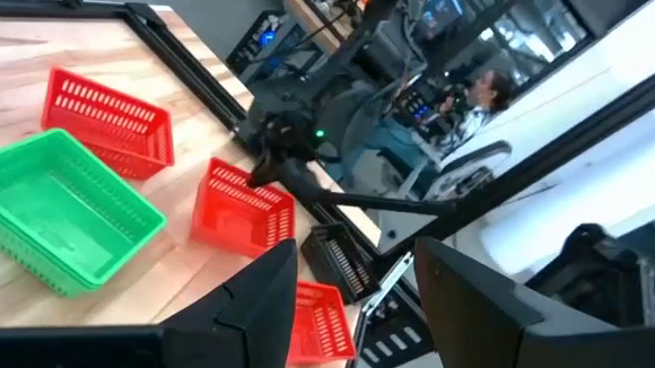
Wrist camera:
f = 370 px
The depth offset of the spot at pixel <626, 221> relative to the spot at pixel <465, 97> is 1.54 metres.
Depth-wise, of the spot at pixel <400, 165> and the spot at pixel <539, 75>, the nearer is the spot at pixel <400, 165>.
Relative to the spot at pixel <281, 318>, the spot at pixel <172, 26> is further back by 0.75 metres.
The spot at pixel <348, 129> appears at a camera distance of 0.47 metres.
Going straight from the spot at pixel <281, 318> to the spot at pixel <348, 129> covers 0.40 metres.
